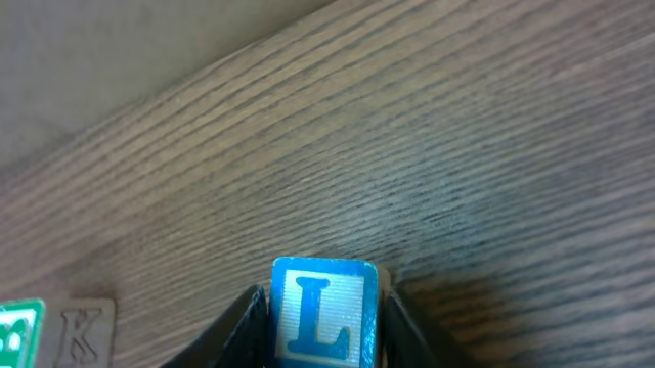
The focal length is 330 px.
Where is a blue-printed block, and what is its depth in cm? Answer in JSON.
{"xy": [329, 291], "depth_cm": 8.3}
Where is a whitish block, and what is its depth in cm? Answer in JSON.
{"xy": [57, 331], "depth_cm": 12.0}
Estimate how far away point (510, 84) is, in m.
0.122
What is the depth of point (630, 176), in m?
0.102
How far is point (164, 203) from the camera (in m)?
0.153
